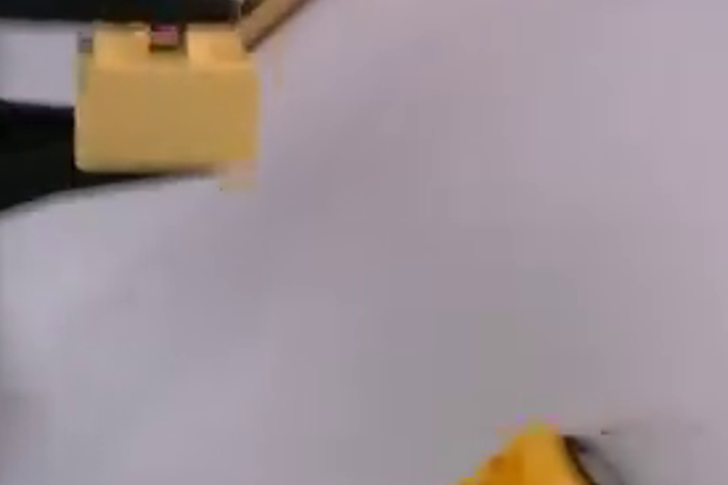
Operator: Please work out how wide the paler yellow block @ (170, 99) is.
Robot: approximately 3.1 centimetres
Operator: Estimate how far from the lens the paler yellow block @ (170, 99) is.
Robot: approximately 18.6 centimetres
